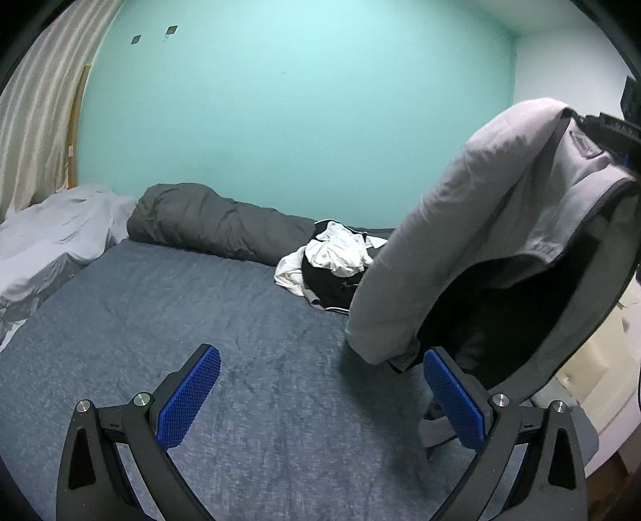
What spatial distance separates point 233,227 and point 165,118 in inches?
32.40

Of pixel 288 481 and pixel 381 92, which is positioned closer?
pixel 288 481

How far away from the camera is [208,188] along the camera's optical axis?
1.076 m

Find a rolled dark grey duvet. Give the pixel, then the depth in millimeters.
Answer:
(212, 224), 957 millimeters

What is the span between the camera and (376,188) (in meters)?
1.287

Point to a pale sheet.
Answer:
(52, 240)

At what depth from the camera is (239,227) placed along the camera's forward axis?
1.001 meters

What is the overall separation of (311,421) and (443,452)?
0.339 m

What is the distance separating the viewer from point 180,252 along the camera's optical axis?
3.046ft

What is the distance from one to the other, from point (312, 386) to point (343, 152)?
44.19 inches

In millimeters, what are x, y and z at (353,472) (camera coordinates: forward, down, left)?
(363, 393, -68)

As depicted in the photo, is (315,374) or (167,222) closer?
(315,374)

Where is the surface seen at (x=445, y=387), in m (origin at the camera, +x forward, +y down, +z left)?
(0.084, 0.048, -0.052)

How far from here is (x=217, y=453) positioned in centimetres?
32.8

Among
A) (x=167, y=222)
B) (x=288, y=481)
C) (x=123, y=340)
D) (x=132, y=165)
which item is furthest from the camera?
(x=132, y=165)

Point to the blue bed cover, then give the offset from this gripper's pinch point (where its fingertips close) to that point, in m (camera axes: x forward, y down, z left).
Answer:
(180,304), offset (0.543, 0.063, 0.433)

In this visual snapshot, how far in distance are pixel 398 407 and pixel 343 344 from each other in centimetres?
25.9

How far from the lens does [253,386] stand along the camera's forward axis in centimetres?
50.0

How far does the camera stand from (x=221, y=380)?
48.6 cm

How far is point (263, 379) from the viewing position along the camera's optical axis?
0.527m
